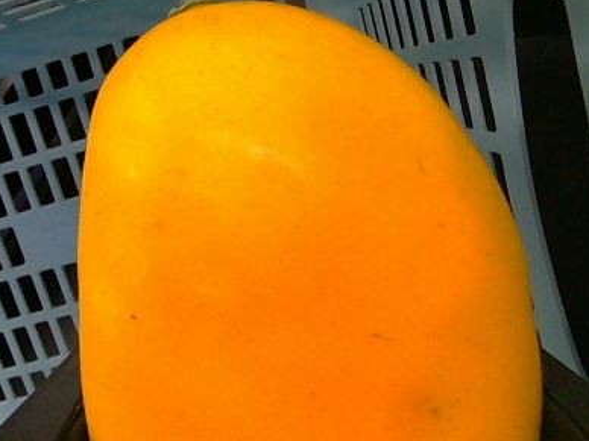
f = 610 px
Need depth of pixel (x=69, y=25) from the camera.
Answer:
0.261 m.
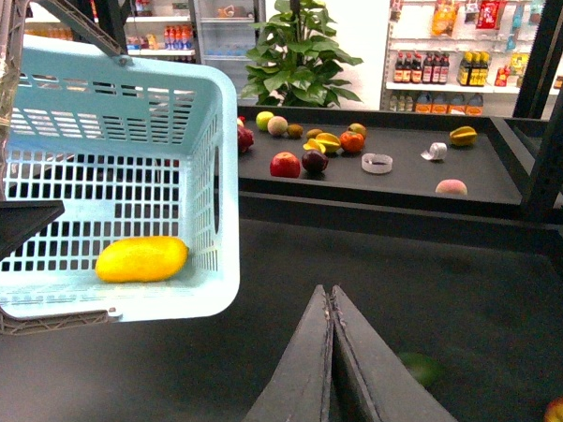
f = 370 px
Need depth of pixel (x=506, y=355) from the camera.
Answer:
0.583 m.
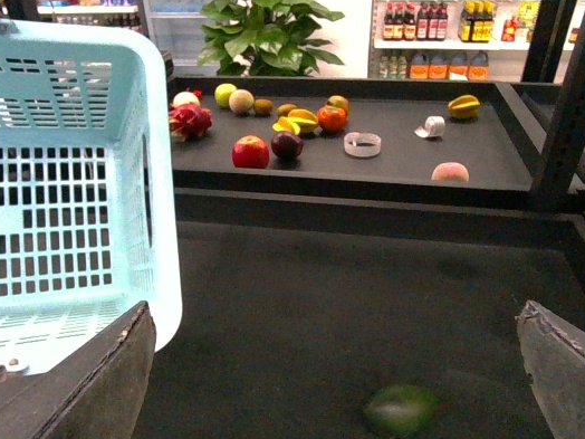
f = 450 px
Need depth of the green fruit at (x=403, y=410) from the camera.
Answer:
0.516 m.
